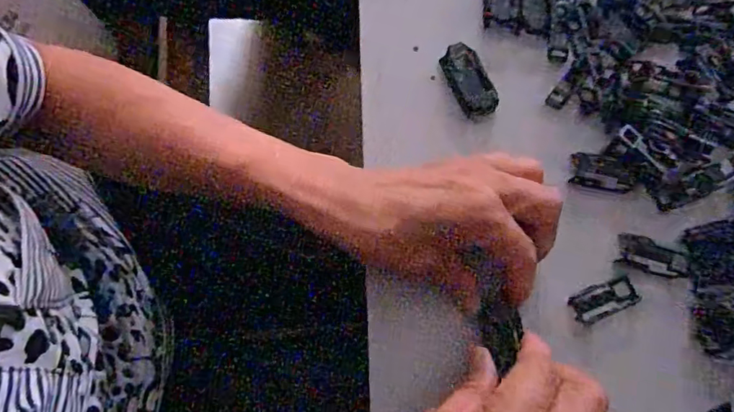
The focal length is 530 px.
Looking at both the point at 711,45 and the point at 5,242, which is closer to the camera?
the point at 5,242

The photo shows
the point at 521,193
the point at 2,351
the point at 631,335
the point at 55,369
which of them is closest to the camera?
the point at 2,351

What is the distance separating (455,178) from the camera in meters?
0.273

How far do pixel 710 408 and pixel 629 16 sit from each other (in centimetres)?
24.9

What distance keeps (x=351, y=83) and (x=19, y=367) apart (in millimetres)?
523

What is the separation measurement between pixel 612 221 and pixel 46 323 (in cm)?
31.2

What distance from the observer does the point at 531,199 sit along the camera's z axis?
0.282m

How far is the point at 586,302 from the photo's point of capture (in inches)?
12.56

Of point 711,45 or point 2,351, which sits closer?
point 2,351

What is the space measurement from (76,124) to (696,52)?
0.382 m

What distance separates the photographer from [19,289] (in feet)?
0.728

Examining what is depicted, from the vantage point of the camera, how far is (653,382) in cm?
30.8

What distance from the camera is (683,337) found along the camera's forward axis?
313 millimetres

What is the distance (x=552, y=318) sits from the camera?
0.318m

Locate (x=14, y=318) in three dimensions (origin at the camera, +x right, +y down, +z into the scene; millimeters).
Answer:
(-146, 47, 218)

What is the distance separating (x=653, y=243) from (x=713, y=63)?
0.126 m

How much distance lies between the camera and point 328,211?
0.278 m

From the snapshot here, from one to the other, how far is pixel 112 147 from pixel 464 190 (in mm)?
196

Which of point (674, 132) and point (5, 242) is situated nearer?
point (5, 242)

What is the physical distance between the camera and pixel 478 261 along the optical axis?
27.9 cm

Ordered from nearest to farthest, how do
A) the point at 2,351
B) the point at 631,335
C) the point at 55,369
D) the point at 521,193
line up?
1. the point at 2,351
2. the point at 55,369
3. the point at 521,193
4. the point at 631,335

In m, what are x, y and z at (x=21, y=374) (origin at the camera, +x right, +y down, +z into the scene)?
(-0.146, 0.071, 0.222)

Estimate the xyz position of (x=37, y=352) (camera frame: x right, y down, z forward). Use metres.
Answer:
(-0.145, 0.064, 0.231)
